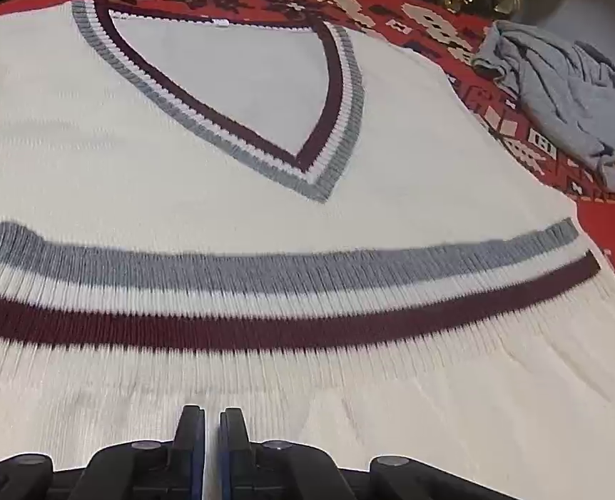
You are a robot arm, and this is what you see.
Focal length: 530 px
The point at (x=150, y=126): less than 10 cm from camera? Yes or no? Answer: no
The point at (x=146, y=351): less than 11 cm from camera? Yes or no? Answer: no
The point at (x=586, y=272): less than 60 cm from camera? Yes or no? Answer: yes
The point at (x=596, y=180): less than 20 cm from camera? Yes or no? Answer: no
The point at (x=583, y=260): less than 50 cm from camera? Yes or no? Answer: yes
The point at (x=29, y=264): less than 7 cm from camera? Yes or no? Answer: no
